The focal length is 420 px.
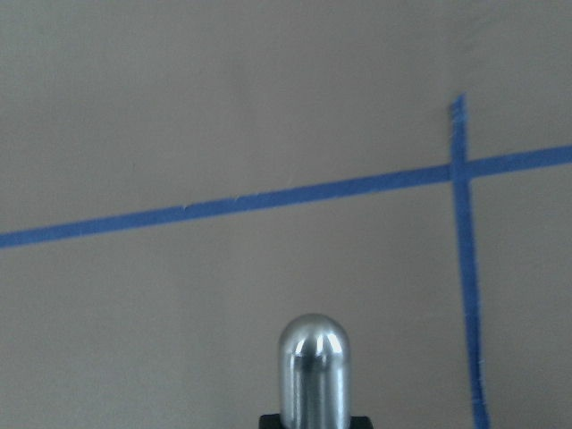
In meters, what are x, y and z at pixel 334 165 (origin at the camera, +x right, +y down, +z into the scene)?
(0.029, -0.031, 0.248)

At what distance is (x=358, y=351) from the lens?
25.7 cm

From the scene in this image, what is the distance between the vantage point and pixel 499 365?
246 millimetres

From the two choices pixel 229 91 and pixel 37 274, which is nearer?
pixel 229 91

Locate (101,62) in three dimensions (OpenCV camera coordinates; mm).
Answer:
(-117, -98, 262)

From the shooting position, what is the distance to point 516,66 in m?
0.228

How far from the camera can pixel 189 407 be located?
27.8 centimetres

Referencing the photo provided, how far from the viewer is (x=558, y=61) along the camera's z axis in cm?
22.5

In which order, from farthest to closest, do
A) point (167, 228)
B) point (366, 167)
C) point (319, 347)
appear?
point (167, 228)
point (366, 167)
point (319, 347)

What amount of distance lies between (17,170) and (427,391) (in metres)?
0.303

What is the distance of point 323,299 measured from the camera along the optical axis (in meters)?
0.257

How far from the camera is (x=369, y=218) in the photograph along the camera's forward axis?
0.248 m

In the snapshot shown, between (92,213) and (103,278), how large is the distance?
0.145 feet

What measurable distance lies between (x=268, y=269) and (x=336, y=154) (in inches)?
3.25

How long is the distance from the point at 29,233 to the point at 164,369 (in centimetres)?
13.1

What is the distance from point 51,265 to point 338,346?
0.733ft

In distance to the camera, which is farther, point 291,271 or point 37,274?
point 37,274

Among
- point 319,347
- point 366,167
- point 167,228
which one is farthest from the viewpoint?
point 167,228

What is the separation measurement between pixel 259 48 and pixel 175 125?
70mm

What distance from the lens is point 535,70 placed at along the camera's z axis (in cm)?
22.7

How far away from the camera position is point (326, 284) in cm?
25.6

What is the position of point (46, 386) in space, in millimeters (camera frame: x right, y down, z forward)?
(-172, 121, 295)

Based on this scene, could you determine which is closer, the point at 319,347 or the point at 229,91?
the point at 319,347
